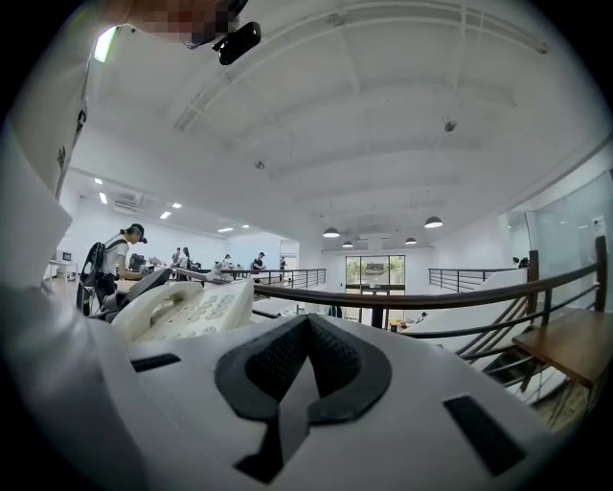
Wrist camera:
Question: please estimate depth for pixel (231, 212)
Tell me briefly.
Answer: From the lens, pixel (231, 212) is about 336 cm away.

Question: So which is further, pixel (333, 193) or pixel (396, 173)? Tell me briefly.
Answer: Ranking pixel (333, 193) and pixel (396, 173) by depth, the farther comes out as pixel (333, 193).

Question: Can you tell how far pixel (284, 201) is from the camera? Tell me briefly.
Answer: The range from the camera to pixel (284, 201) is 486 cm.

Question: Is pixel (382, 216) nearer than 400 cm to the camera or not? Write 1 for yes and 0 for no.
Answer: 0

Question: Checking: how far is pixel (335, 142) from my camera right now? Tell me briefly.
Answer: Pixel (335, 142) has a depth from the camera of 271 cm.

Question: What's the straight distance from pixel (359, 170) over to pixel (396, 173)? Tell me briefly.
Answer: The distance from pixel (359, 170) to pixel (396, 173) is 105 cm.

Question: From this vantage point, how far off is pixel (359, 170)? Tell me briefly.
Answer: The distance from the camera to pixel (359, 170) is 351 cm.

